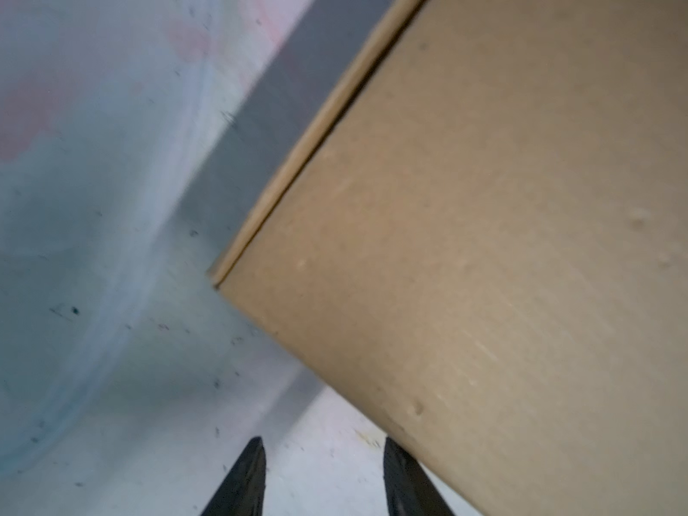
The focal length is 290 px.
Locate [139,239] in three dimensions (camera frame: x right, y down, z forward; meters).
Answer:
(-0.091, -0.008, 0.123)

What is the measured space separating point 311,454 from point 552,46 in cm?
15.5

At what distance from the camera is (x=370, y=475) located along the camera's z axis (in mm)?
131

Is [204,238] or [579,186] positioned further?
[204,238]

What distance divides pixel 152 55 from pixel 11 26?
5.9cm

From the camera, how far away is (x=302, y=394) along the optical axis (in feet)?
0.420

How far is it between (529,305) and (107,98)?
17.1 cm

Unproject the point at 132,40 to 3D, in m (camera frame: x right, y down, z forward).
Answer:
(-0.088, -0.084, 0.121)

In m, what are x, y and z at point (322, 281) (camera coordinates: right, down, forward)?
(-0.006, 0.006, 0.074)

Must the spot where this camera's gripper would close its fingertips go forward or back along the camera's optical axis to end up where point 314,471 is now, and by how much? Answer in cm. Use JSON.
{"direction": "forward", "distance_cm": 4.0}

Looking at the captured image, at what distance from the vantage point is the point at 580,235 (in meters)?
0.076

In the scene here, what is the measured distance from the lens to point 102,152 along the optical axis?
0.121 meters

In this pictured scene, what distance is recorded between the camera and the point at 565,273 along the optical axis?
0.250ft

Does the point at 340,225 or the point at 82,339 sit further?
the point at 82,339

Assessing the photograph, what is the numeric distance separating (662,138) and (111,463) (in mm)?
226

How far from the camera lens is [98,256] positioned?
12.2cm

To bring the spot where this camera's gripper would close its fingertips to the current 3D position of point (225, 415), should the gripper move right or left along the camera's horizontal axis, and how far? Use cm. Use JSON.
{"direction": "left", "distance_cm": 4.8}

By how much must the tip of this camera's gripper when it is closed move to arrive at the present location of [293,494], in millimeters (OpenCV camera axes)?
(-16, 48, 40)

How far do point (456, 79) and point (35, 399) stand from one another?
207 millimetres

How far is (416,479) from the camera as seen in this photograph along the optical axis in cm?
7.0

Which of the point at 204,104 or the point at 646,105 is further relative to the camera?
the point at 204,104

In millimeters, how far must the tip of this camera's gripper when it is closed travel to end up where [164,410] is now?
86

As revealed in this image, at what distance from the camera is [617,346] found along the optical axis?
0.078 metres

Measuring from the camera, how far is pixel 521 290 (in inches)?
2.99

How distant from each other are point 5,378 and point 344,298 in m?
0.173
